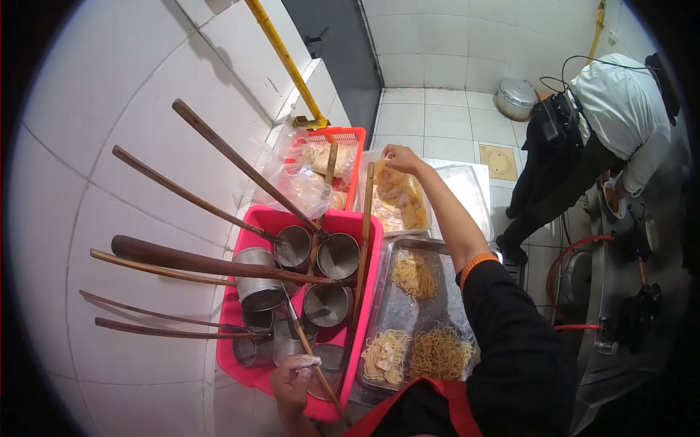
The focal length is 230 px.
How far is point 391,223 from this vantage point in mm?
564

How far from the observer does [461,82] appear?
1.527 m

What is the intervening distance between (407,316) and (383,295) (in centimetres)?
7.9

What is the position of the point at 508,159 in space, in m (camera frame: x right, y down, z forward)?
(1.122, -0.423, 1.301)

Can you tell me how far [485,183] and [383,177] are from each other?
289 millimetres

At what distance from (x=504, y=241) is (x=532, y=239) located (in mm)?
246

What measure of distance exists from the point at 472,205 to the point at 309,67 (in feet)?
2.411

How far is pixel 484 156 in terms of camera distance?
1372 millimetres

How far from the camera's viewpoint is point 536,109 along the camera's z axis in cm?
47.0

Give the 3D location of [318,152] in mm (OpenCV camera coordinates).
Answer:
(-99, -187, 627)

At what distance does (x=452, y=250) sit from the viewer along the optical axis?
1.214ft

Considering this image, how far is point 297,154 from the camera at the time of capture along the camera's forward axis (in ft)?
2.092

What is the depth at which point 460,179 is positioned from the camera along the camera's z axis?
0.564 m

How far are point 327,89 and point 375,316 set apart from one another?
0.824 metres

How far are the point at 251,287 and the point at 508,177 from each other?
1.576 metres

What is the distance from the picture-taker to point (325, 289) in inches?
21.28

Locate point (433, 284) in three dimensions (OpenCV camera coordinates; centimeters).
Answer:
(18.9, 15.8, 49.1)

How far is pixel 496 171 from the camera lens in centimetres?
131.8
